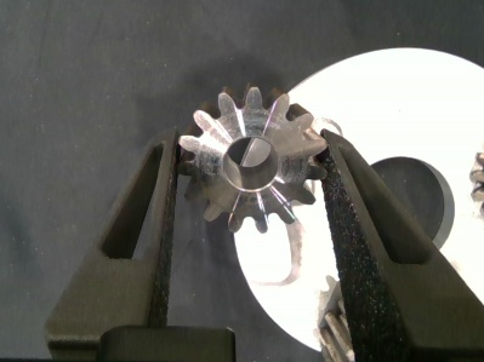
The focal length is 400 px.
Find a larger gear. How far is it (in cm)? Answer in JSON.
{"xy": [258, 131], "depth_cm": 11.0}
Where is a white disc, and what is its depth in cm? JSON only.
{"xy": [417, 105], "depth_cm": 16.2}
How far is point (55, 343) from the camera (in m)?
0.06
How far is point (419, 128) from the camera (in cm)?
16.4
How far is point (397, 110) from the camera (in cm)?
16.2
